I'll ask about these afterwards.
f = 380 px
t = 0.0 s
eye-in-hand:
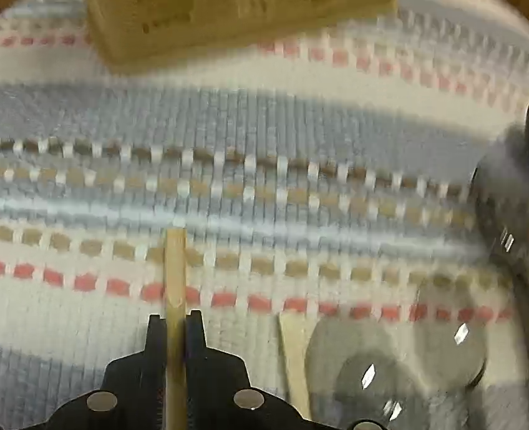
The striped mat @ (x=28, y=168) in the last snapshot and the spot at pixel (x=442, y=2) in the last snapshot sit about 297 mm from each other.
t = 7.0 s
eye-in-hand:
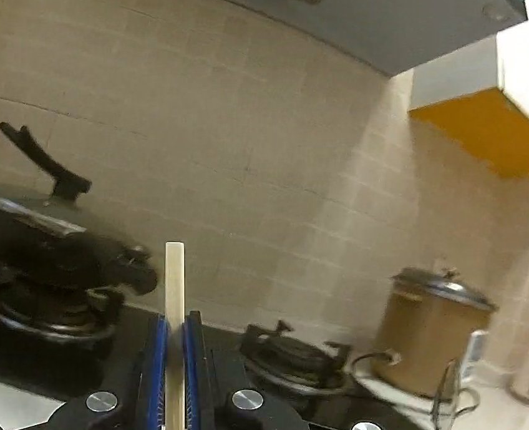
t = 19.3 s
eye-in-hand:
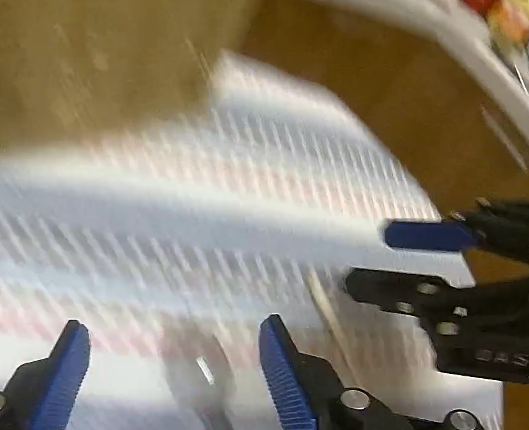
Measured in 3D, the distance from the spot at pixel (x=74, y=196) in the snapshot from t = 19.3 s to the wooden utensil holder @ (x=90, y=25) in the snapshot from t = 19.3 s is 109 mm.
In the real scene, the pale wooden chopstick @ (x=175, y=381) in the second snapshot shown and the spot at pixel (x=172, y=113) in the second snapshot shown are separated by 803 mm, point to point.
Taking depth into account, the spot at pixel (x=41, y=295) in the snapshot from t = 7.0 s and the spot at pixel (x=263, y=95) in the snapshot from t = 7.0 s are 692 mm apart.
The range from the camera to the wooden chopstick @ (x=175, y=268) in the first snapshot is 137 mm.
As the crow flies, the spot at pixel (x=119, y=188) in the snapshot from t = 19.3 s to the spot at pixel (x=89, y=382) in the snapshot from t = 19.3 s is 127 mm.
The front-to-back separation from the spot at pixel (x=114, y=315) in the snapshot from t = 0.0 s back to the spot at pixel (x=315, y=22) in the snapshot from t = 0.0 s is 64 mm.
